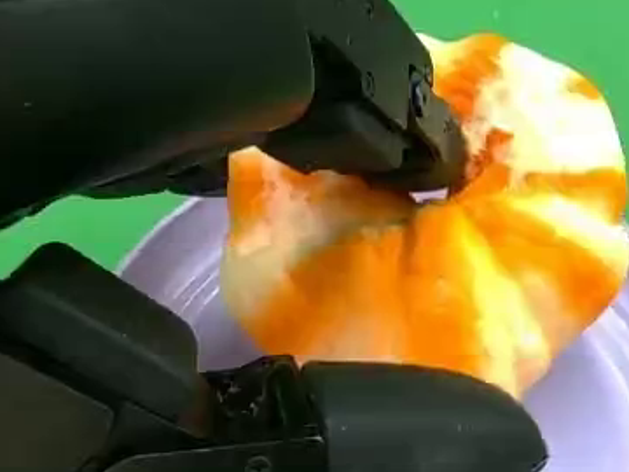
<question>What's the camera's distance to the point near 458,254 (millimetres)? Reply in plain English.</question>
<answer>The distance between the lens and the point near 458,254 is 142 mm.</answer>
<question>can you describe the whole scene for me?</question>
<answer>black robot fingers come in from the left and hold a floppy, folded orange and white item. under it is a round pale lilac plate or dish, and the surface behind everything is bright green.</answer>
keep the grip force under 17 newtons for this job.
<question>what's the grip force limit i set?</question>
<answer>under 17 newtons</answer>
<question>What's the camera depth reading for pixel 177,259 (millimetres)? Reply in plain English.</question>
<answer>Measured from the camera, pixel 177,259 is 226 mm away.</answer>
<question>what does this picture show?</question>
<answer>a black robotic hand is pinching a soft-looking orange and white piece over a pale purple dish.</answer>
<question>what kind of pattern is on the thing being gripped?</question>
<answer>it has blotchy, uneven patches of orange and white.</answer>
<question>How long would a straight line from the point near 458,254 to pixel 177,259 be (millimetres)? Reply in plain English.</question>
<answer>The distance of the point near 458,254 from pixel 177,259 is about 112 mm.</answer>
